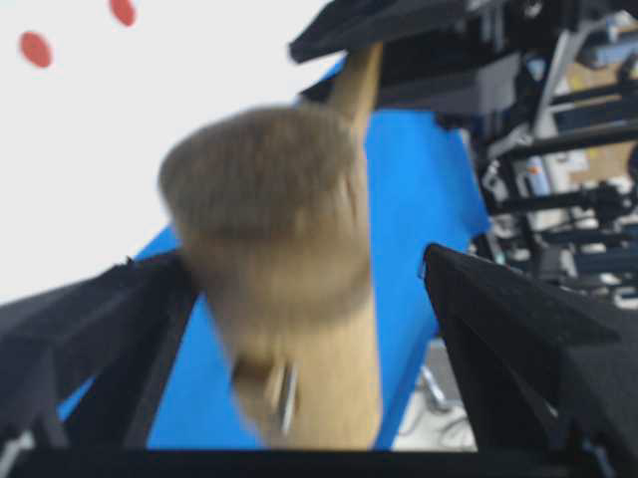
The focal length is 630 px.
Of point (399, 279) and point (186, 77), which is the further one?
point (399, 279)

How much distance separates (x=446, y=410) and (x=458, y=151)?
1.624m

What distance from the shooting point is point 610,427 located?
0.285ft

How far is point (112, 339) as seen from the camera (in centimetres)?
11.1

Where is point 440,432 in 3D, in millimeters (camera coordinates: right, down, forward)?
(470, 703, 2252)

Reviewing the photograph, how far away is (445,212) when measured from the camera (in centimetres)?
70.9

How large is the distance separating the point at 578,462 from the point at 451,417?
221.8 cm

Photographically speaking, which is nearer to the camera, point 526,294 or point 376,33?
point 526,294

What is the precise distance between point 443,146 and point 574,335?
0.644m

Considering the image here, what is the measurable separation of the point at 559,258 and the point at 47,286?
2.580ft

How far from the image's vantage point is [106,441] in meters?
0.123

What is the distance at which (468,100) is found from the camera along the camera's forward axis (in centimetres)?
23.5

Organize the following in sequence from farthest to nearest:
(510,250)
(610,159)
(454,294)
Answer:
(610,159)
(510,250)
(454,294)

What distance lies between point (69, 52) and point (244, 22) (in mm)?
169

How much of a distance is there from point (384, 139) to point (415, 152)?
0.066 metres

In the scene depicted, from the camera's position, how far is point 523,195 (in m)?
0.878

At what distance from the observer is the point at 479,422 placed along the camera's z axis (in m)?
0.128

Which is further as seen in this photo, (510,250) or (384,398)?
(510,250)

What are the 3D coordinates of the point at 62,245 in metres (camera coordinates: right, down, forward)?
(-0.119, 0.005, 0.308)

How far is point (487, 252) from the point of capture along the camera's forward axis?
0.772 meters

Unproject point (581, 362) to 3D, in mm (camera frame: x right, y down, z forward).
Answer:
(38, 18, 89)

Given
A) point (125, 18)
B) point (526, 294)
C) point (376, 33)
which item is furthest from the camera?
point (125, 18)

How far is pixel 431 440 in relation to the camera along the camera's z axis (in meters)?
2.291
